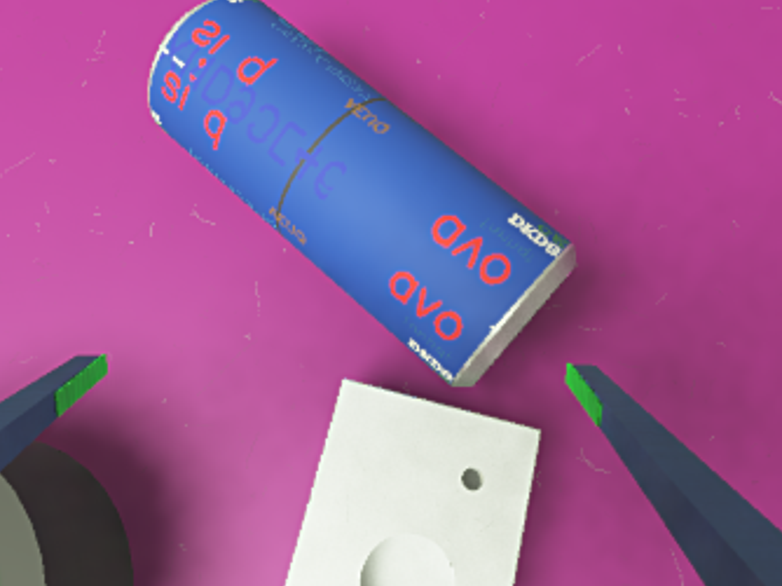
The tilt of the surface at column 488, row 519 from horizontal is 0°.
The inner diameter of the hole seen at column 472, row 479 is 0.6 cm.
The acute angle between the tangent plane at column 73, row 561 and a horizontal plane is 90°.
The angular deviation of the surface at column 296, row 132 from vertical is 74°.
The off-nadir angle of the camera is 17°.
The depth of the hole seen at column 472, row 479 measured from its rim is 0.7 cm.
